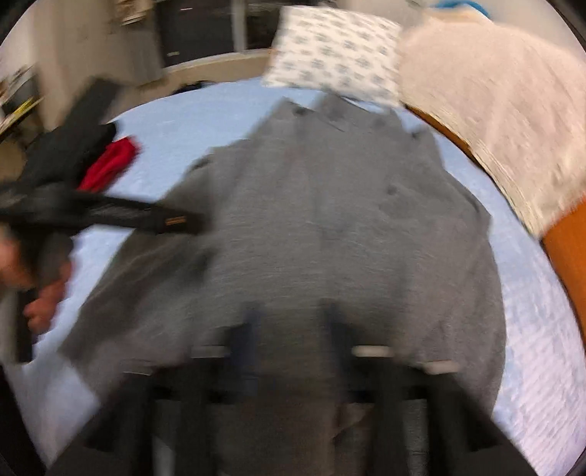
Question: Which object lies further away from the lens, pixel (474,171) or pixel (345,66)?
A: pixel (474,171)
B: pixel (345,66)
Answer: B

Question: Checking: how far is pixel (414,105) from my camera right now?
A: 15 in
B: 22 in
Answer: B

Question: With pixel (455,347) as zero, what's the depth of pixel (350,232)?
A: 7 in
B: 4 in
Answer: B

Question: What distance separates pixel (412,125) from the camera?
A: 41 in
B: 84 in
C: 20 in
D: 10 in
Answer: C

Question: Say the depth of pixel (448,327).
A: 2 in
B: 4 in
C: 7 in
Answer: C

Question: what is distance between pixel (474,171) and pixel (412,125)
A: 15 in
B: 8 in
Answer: B

